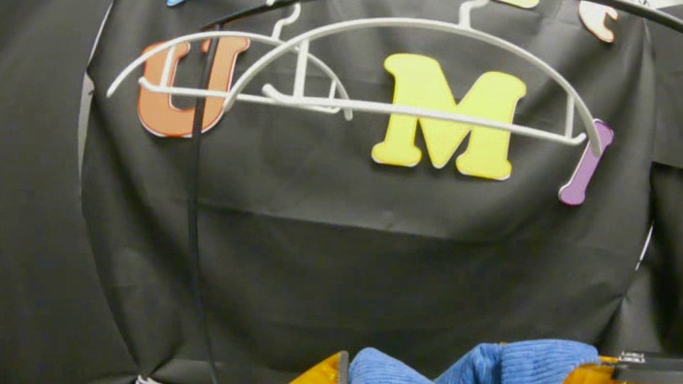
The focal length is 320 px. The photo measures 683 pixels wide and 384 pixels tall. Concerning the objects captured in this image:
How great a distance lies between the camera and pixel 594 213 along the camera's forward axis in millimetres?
620

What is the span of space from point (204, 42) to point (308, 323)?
84.3 centimetres

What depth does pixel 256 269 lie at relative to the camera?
0.710 m

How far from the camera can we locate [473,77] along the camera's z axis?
0.596 meters

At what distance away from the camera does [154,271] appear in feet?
2.375

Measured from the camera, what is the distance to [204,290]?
2.392 ft

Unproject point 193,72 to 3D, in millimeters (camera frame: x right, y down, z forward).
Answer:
(-346, -325, 619)

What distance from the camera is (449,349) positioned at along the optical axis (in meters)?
0.785

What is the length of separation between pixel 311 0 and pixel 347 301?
0.708 meters

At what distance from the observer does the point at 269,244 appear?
2.282ft

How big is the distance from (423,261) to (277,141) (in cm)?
45.6

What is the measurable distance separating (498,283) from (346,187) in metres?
0.495

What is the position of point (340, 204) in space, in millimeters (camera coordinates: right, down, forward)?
(-3, 30, 673)

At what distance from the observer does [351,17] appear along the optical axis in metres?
0.591

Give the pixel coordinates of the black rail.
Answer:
(616, 2)
